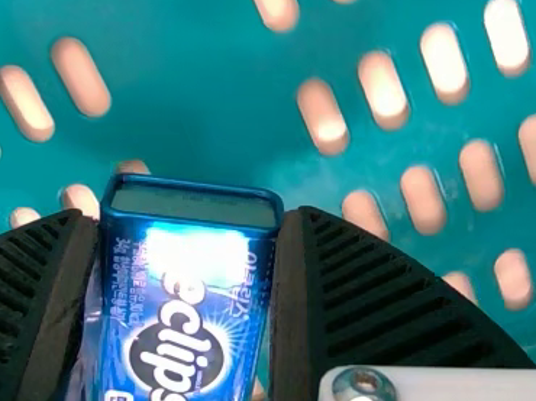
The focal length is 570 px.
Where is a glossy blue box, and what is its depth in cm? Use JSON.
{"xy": [186, 248], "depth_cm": 11.7}
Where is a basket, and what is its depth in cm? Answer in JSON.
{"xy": [420, 35], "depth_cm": 15.2}
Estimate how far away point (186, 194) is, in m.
0.12
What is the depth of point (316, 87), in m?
0.16
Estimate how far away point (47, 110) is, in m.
0.16
